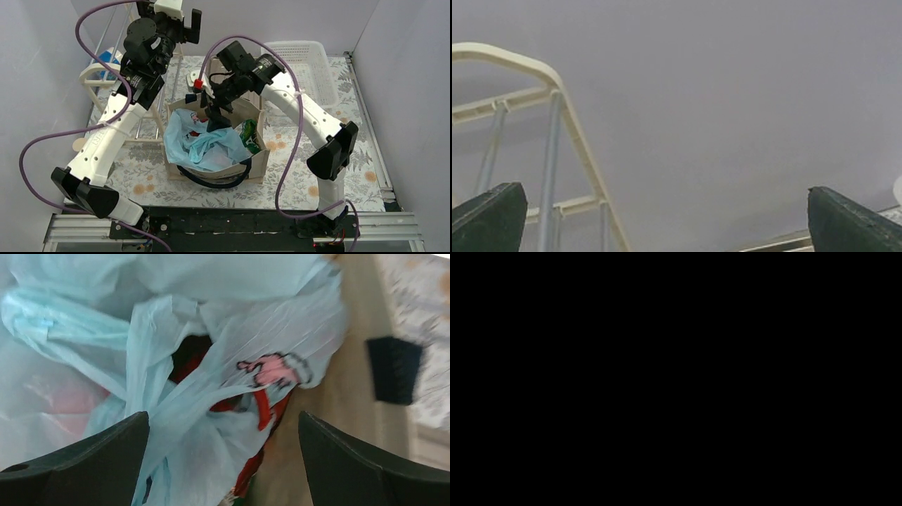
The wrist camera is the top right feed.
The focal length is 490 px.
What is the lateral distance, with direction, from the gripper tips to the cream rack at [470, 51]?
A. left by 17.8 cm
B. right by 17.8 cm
A
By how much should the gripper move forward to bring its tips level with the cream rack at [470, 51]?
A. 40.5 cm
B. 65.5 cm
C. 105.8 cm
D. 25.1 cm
D
